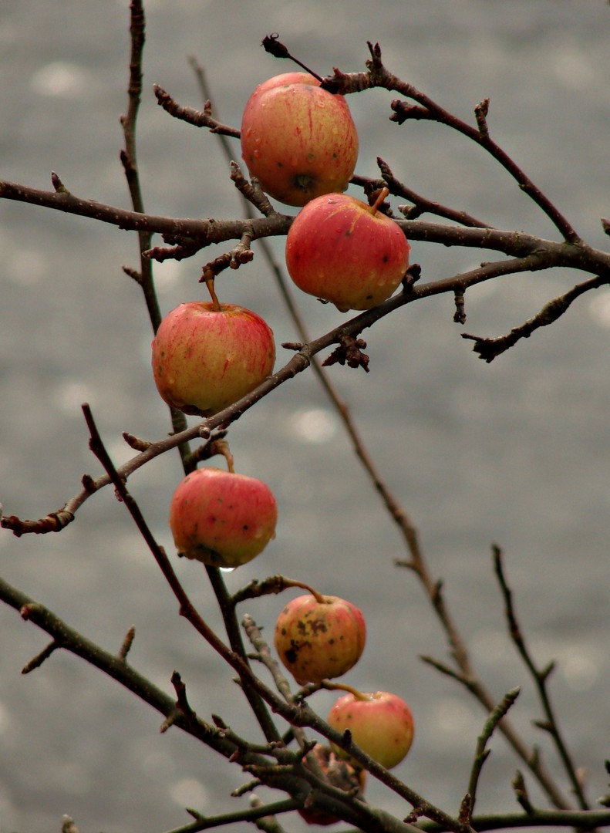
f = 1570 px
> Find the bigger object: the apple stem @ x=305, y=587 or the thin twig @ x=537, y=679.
the thin twig
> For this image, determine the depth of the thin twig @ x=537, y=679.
approx. 32.0 inches
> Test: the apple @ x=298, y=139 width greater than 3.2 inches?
no
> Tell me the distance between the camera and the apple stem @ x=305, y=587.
approx. 28.1 inches
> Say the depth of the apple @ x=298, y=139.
approx. 25.9 inches
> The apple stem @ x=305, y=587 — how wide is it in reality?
approx. 0.1 inches
